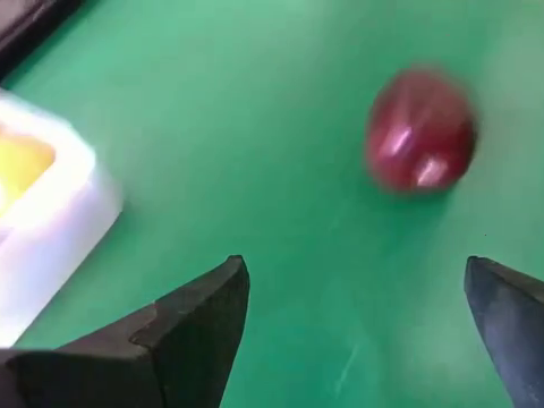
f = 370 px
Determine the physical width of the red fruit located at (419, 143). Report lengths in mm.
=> 60 millimetres
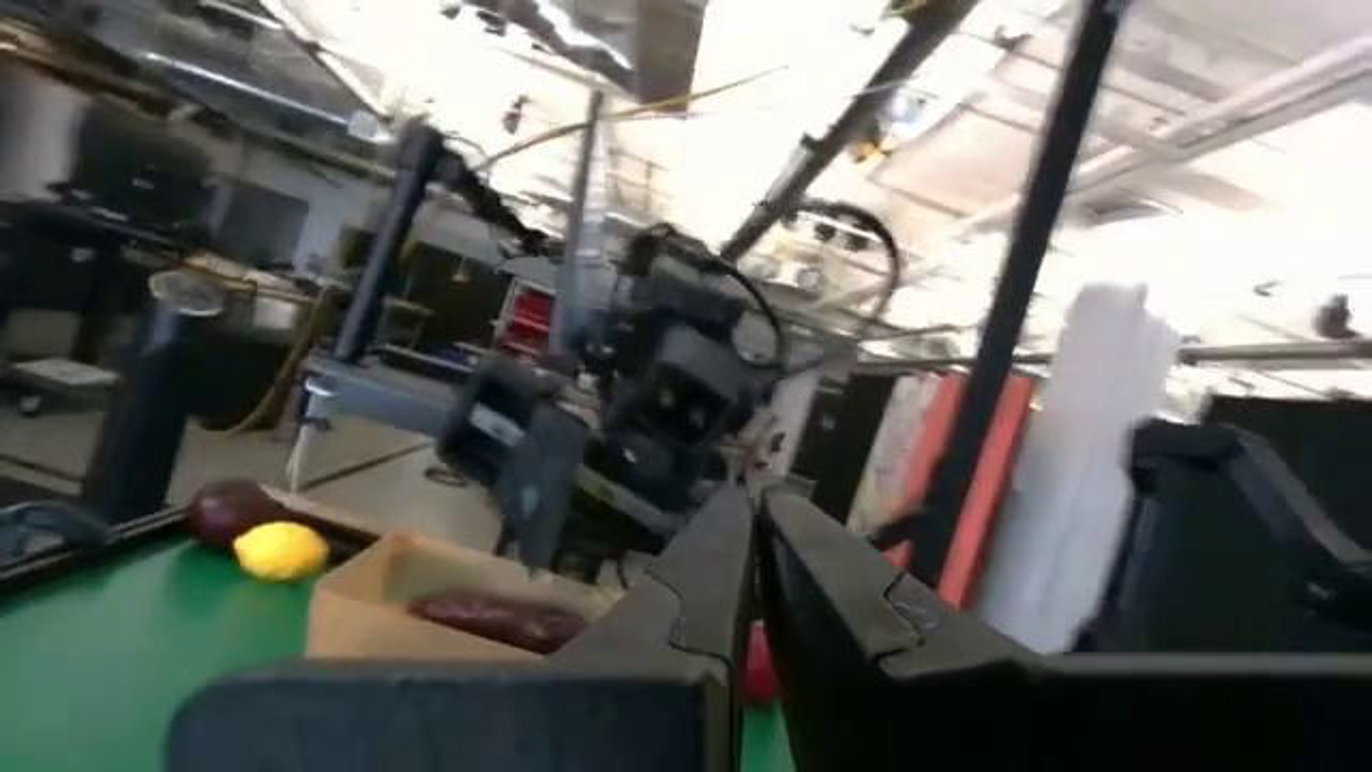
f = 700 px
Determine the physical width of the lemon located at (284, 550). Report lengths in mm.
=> 51 millimetres
